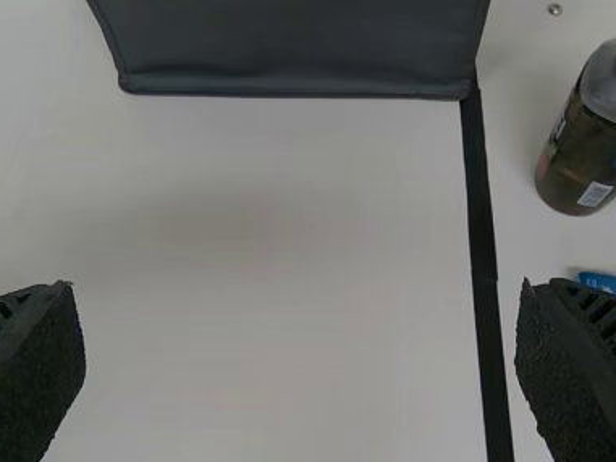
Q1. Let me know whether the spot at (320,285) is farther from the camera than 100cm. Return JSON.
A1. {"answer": false}

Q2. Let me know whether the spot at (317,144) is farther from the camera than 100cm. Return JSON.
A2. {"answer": false}

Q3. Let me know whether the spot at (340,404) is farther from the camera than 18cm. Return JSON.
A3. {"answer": true}

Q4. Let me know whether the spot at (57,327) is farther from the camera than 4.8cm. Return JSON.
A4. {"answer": true}

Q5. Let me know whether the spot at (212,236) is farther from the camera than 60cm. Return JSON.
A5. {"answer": false}

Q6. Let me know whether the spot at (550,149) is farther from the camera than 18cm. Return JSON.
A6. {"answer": true}

